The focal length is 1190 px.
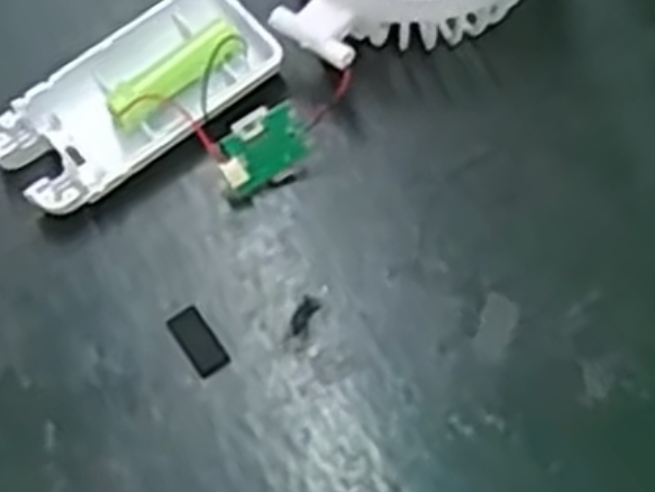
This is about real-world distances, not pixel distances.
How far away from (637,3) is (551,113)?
53 mm

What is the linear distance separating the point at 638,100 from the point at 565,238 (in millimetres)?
58

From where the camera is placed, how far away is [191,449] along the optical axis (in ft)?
1.16

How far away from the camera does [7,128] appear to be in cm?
38.7

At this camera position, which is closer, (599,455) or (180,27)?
(599,455)

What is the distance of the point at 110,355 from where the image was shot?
36.7cm

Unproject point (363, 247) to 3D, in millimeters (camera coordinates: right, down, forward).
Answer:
(12, 0, 381)

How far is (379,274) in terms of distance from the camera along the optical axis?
0.38 metres

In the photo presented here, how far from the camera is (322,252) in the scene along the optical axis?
0.38 meters

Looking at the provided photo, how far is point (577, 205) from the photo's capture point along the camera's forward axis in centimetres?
38.8

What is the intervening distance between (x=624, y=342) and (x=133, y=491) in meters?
0.15

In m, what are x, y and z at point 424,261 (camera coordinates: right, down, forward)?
(0.031, 0.005, 0.379)

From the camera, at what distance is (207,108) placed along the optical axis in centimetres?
38.9

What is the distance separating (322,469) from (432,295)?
65 mm

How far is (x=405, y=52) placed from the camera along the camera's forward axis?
0.41 meters

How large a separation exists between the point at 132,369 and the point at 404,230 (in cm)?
9.6

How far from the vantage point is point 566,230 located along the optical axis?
38.5cm

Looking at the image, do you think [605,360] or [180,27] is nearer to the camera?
[605,360]

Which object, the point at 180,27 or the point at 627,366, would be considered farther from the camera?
the point at 180,27

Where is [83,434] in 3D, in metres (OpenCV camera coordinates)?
(-0.072, 0.056, 0.356)

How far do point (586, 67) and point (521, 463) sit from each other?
14.1 cm
